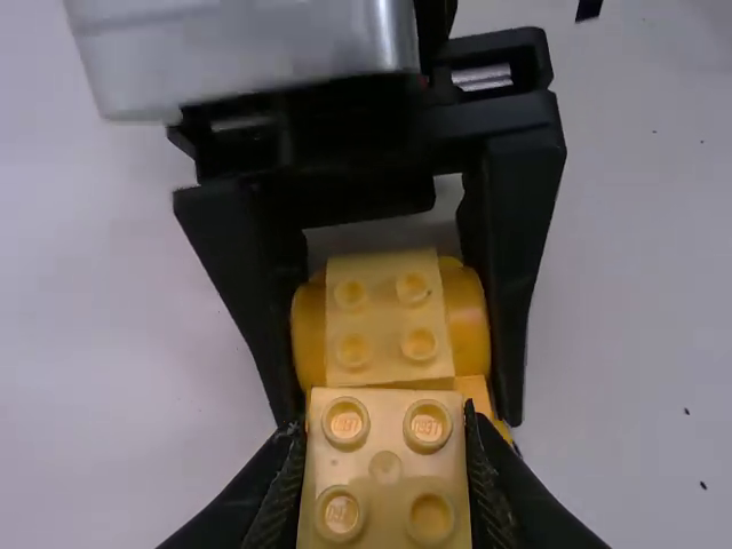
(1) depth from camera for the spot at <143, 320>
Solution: 0.174 metres
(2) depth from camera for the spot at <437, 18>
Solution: 0.105 metres
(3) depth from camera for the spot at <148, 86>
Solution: 0.062 metres
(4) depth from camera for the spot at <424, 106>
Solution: 0.107 metres
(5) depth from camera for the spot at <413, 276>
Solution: 0.115 metres
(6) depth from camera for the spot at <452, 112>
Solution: 0.106 metres
